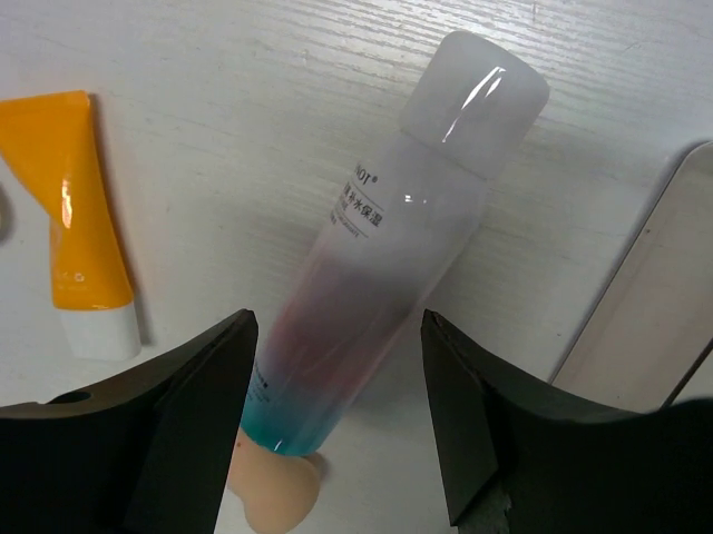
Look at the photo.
From the tips of the fingers, how far forward along the approach axis is the orange tube at (48, 145)?
2.4 inches
aligned with the bottle at (404, 216) within 0.9 inches? Write 1 for yes and 0 for no.
0
Should the end effector go left or right so it's aligned with the round beige puff at (275, 486)?
Left
